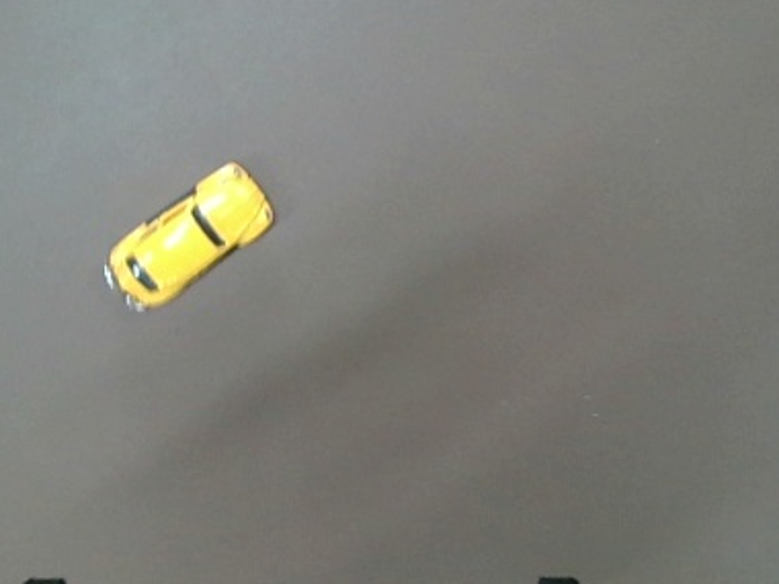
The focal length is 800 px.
Operator: Looking at the car, how wide is it?
Options: 9.7 centimetres | 4.5 centimetres
Robot: 4.5 centimetres
Operator: how long is the car
Options: 26.6 centimetres | 41.7 centimetres | 10.9 centimetres | 17.0 centimetres
Robot: 10.9 centimetres
Operator: Work out how far the car is from the camera's viewpoint.
Options: 47.8 centimetres | 28.1 centimetres
Robot: 47.8 centimetres
